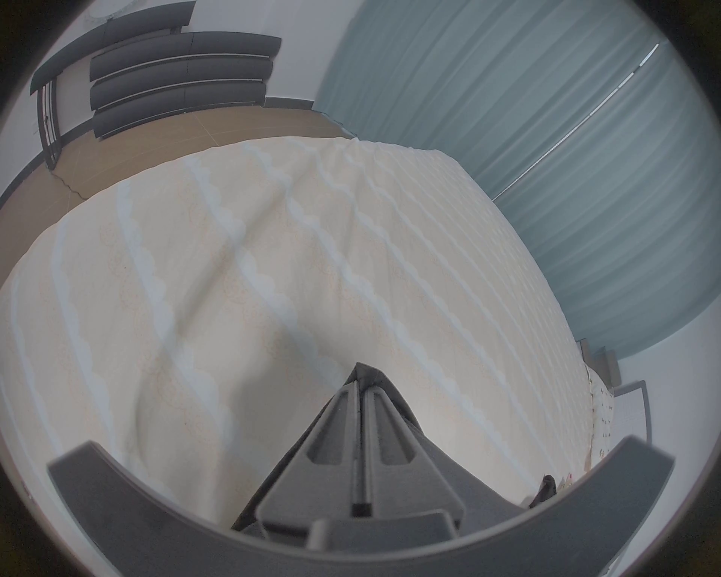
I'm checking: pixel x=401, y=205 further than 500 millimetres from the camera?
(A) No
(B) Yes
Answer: A
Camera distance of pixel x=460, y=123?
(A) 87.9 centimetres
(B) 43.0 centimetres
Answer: A
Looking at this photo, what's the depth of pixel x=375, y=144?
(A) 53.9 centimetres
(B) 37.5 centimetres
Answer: B
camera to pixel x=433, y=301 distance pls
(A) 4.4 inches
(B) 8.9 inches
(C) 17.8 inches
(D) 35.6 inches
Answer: B
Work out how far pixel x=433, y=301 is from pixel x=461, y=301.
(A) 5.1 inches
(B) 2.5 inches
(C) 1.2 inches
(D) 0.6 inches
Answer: B
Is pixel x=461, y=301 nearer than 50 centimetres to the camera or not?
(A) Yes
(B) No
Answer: A
